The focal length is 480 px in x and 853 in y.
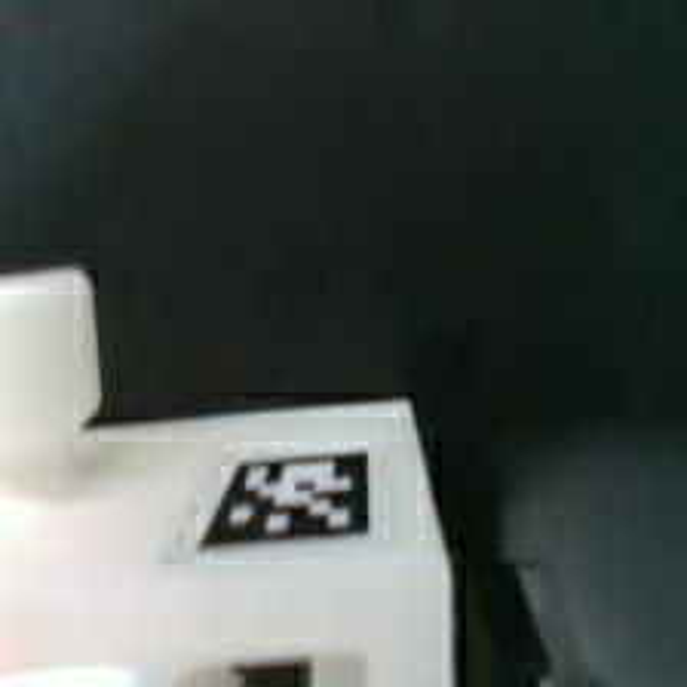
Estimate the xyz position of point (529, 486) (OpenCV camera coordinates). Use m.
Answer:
(0.034, 0.016, 0.092)

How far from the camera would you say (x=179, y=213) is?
88mm

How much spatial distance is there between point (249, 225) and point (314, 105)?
0.02m

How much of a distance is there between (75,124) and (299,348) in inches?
1.79

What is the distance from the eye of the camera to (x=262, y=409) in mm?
92

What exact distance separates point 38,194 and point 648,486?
4.59 inches

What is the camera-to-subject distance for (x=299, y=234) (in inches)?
3.45

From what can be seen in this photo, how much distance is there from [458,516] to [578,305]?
3.1 centimetres

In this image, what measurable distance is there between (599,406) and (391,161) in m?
0.05

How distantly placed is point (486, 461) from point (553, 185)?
0.100 ft

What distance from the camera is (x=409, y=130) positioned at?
0.09m

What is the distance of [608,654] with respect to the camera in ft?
0.31

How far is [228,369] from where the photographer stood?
0.298 feet

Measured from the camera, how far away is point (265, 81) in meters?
0.09

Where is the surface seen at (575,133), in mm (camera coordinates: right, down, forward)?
(39, -20, 84)

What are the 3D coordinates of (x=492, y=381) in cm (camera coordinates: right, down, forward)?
(2.7, 0.5, 9.0)

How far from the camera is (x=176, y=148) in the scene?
0.09 meters

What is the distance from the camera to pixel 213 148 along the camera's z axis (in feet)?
0.28
